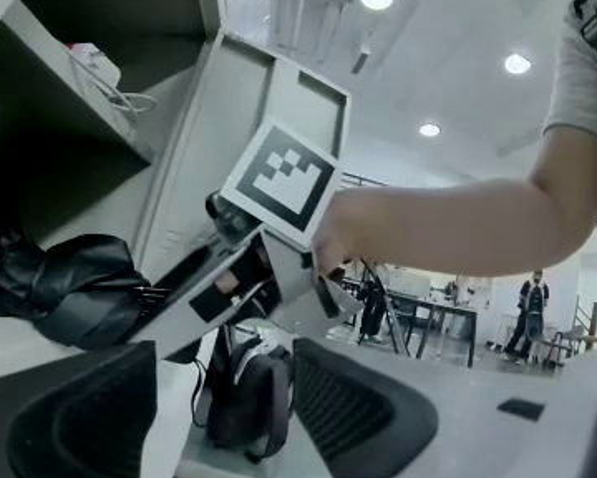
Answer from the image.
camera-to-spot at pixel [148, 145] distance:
29 centimetres
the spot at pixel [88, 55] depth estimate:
13 centimetres
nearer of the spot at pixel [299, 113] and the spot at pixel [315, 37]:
The spot at pixel [299, 113]
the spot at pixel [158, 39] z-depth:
33 centimetres
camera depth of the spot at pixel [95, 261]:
13 centimetres
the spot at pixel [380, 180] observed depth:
623 centimetres
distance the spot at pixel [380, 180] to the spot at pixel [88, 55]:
662 centimetres
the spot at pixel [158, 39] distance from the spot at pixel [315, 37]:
473 centimetres
